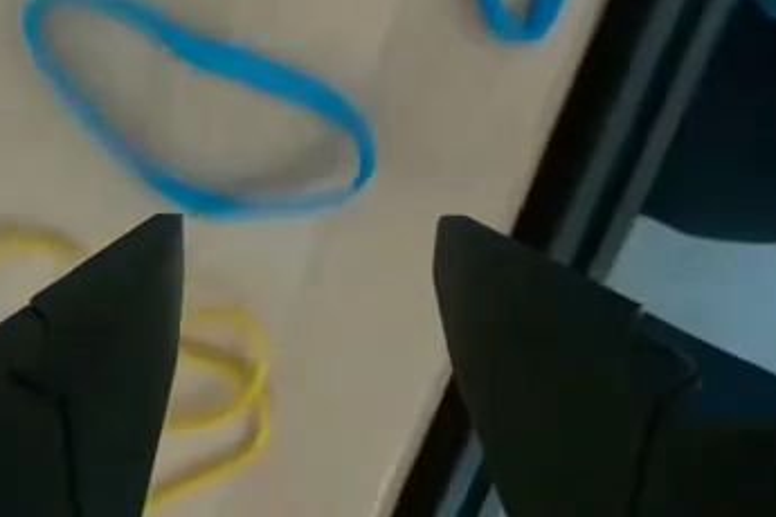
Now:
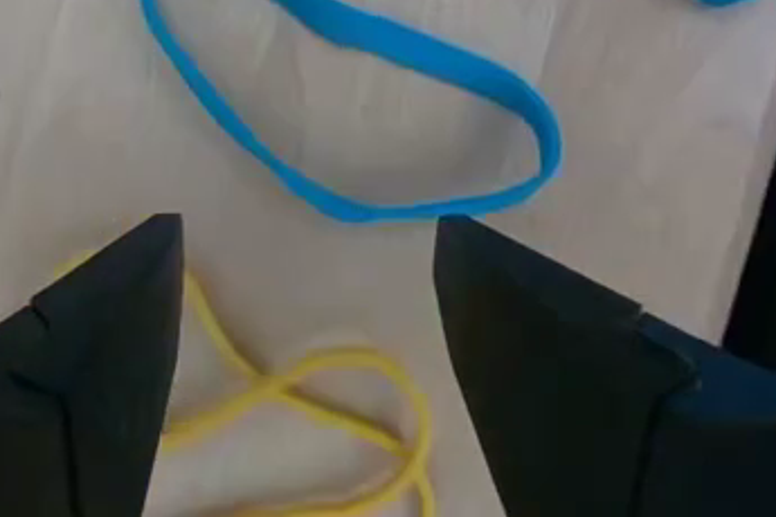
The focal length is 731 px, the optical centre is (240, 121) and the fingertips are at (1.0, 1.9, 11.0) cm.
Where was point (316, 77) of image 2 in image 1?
[180, 93]
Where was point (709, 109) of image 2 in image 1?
[497, 120]
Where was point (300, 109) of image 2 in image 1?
[166, 119]
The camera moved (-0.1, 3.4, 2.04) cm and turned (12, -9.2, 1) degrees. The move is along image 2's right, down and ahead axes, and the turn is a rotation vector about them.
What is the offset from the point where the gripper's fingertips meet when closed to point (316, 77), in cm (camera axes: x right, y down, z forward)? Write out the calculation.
Same point in image 1: (180, 93)
Lens distortion: small
Corrected for the turn = (180, 93) rotated by (-12, 9.2, -1) degrees = (299, 248)
Disparity in y = 248 − 77 = 171 px
Pixels from centre = 248 − 121 = 127 px
Depth = (focal length × move down − pixels from centre × move ahead) ÷ disparity = (731 × 3.4 − 127 × 2.04) ÷ 171 = (2485.4 − 259.08) ÷ 171 = 2226.32 ÷ 171 = 13.0 cm
Right of the camera = (x − centre x) × depth ÷ focal length = (316 − 240) × 13.0 ÷ 731 = 1.4 cm
Down from the camera = (y − centre y) × depth ÷ focal length = (77 − 121) × 13.0 ÷ 731 = -0.8 cm
From the fingertips = (right, down, depth) − fingertips = (1.4, -0.8, 13.0) − (1.0, 1.9, 11.0) = (0.4, -2.7, 2.0) cm
Between the fingers? no
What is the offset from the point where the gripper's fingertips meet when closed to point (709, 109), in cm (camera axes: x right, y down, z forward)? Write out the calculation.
Same point in image 1: (497, 120)
Lens distortion: small
Corrected for the turn = (497, 120) rotated by (-12, 9.2, -1) degrees = (647, 275)
Disparity in y = 275 − 109 = 166 px
Pixels from centre = 275 − 121 = 154 px
Depth = (focal length × move down − pixels from centre × move ahead) ÷ disparity = (731 × 3.4 − 154 × 2.04) ÷ 166 = (2485.4 − 314.16) ÷ 166 = 2171.24 ÷ 166 = 13.1 cm
Right of the camera = (x − centre x) × depth ÷ focal length = (709 − 240) × 13.1 ÷ 731 = 8.4 cm
Down from the camera = (y − centre y) × depth ÷ focal length = (109 − 121) × 13.1 ÷ 731 = -0.2 cm
From the fingertips = (right, down, depth) − fingertips = (8.4, -0.2, 13.1) − (1.0, 1.9, 11.0) = (7.4, -2.1, 2.1) cm
Between the fingers? no
